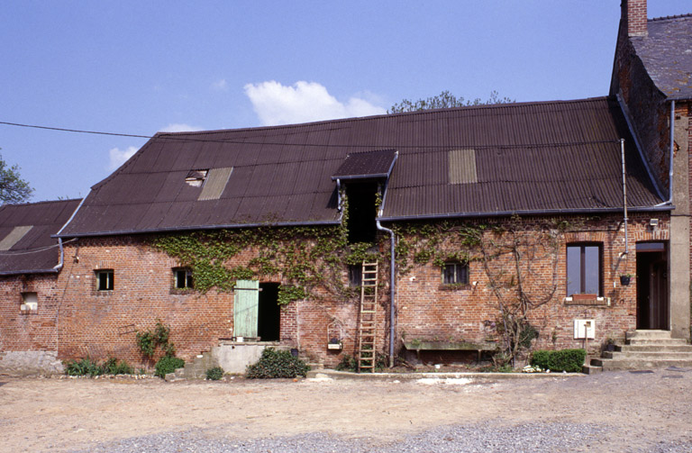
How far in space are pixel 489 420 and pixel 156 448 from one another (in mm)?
4972

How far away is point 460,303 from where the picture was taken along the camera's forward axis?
14883 mm

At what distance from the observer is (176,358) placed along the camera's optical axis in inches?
655

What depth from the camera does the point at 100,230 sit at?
1783 cm

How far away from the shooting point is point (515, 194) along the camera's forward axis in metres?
15.1

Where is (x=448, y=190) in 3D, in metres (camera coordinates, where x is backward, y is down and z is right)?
(-15.79, -0.94, 2.66)

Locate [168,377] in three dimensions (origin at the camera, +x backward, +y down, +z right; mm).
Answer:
(-15766, 3936, -4627)

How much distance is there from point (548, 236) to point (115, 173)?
13.9m

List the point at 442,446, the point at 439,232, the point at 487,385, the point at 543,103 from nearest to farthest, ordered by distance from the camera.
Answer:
the point at 442,446, the point at 487,385, the point at 439,232, the point at 543,103

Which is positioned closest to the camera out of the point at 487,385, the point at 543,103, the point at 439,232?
the point at 487,385

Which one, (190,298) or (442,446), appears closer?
(442,446)

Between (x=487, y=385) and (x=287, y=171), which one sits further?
(x=287, y=171)

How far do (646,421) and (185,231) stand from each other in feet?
40.6

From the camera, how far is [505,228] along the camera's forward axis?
582 inches

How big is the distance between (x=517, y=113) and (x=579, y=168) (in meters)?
3.25

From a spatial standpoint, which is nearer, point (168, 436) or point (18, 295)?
point (168, 436)

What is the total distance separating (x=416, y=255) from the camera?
1525 cm

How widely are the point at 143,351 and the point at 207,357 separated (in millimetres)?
2317

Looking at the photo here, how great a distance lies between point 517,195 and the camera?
49.4 feet

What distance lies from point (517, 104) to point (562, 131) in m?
1.99

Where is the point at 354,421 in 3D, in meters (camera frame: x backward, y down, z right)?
(-9.88, 3.17, 0.14)

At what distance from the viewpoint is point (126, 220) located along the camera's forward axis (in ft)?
58.9

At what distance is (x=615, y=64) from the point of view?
1881 centimetres
